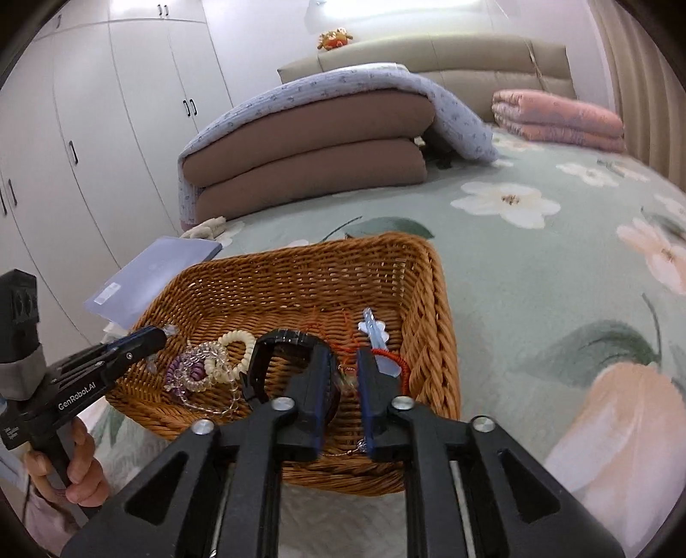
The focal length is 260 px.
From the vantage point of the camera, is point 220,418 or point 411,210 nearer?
point 220,418

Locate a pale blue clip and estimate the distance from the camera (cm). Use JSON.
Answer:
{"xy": [372, 331], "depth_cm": 19.9}

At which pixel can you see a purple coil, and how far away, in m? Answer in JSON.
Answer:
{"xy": [189, 369], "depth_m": 0.190}

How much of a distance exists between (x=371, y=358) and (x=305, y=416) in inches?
1.62

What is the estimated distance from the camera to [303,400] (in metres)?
0.081

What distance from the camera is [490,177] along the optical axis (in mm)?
458

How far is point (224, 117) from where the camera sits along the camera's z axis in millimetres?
491

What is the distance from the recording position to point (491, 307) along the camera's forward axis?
0.207 meters

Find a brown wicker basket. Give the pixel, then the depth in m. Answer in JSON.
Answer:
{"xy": [428, 301], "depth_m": 0.148}

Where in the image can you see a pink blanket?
(557, 120)

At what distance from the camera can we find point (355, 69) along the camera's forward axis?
0.410 meters

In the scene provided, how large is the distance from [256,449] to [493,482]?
0.199ft

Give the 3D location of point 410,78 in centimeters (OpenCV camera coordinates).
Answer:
(13.9, -42.0, 39.9)

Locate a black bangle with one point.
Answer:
[279, 348]

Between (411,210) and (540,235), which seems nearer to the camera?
(540,235)

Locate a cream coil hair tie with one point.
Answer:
(232,356)

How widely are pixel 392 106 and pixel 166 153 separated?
4.334ft

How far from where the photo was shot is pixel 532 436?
113mm

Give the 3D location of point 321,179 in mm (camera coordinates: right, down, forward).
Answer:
(-43, -229, 534)

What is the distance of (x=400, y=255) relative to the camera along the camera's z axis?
0.210 m

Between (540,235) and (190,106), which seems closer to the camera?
(540,235)

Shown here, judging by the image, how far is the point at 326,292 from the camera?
0.243m

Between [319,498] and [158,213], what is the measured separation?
4.757ft
